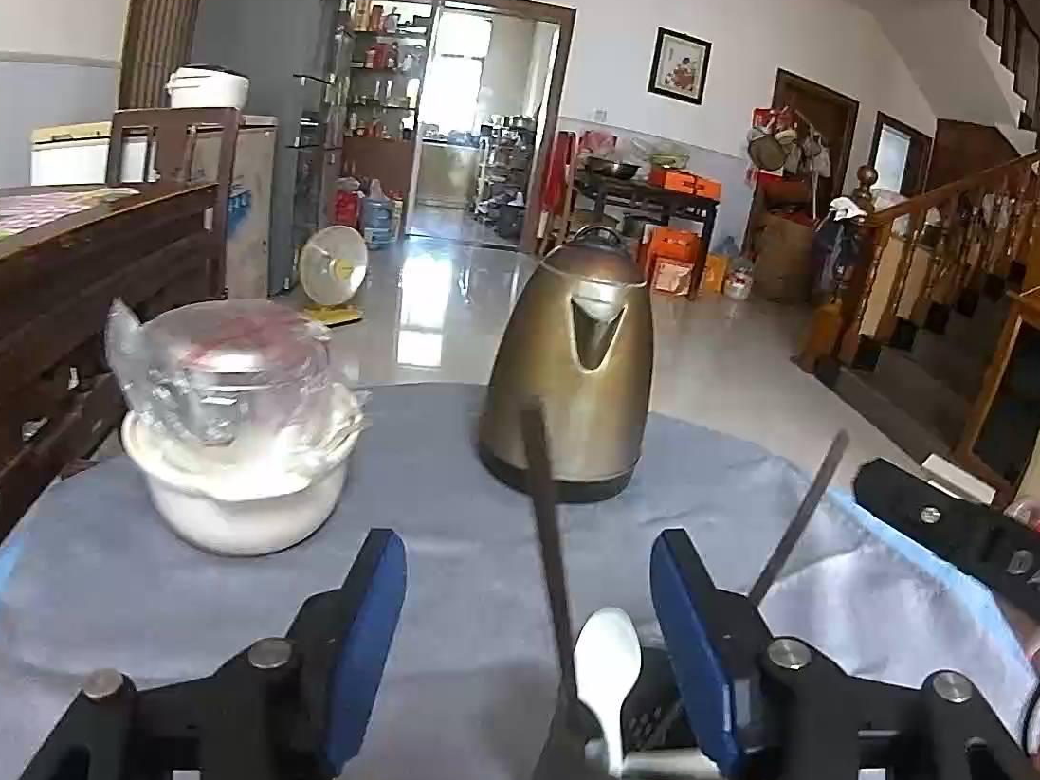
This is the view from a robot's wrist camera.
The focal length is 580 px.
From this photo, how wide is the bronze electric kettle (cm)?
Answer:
13.3 cm.
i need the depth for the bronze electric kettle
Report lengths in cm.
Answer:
45.7 cm.
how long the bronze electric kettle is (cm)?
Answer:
20.4 cm.
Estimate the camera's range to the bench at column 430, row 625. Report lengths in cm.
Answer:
34.7 cm.
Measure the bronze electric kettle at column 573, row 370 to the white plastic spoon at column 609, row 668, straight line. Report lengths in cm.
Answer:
28.3 cm.
